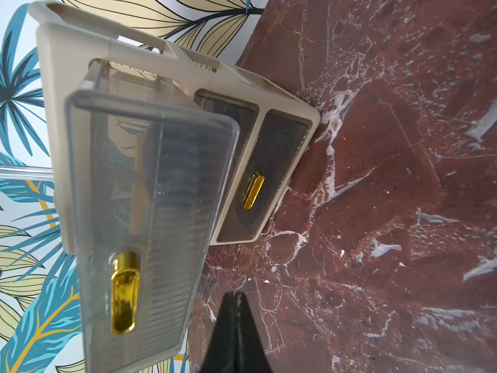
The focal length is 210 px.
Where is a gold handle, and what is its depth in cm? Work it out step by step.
Position in the image: (257, 179)
Edges: (245, 208), (260, 173)
Span in the image = sqrt((260 - 245)^2 + (208 - 173)^2) = 38 px
True span ≈ 5.0 cm
Distance from the camera = focal length * true span / span in the image = 210 * 5.0 / 38 = 27.6 cm
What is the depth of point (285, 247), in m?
0.290
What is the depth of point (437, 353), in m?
0.148
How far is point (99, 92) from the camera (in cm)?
7.3
